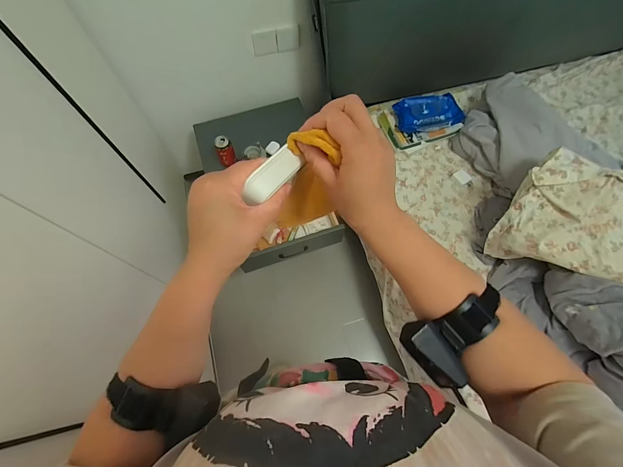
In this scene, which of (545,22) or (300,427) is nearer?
(300,427)

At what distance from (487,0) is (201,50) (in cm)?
110.8

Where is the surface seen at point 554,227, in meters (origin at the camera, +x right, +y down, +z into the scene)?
(0.636, -0.016, 0.809)

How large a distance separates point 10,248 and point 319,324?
1155mm

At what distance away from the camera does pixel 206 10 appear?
1.273 m

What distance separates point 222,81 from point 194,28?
218 millimetres

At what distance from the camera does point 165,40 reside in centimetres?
122.9

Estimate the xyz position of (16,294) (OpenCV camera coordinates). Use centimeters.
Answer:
(-51.7, 10.6, 54.1)

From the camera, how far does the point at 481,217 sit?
1028 mm

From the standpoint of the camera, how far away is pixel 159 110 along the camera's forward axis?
50.71 inches

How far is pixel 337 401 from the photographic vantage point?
0.817 feet

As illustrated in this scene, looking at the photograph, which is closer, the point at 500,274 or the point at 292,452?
the point at 292,452

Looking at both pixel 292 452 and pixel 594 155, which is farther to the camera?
pixel 594 155

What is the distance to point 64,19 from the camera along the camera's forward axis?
2.857 feet

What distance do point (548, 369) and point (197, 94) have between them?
1.495 m

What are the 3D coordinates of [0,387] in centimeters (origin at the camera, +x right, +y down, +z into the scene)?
(-52.2, 25.8, 51.8)

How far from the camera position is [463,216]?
105.2cm

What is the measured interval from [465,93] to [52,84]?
1359 mm

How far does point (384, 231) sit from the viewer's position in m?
0.308

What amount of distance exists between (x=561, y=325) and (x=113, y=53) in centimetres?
167.4

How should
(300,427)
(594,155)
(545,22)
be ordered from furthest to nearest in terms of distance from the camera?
(545,22), (594,155), (300,427)

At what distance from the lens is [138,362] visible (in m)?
0.279

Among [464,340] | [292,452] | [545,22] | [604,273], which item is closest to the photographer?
[292,452]
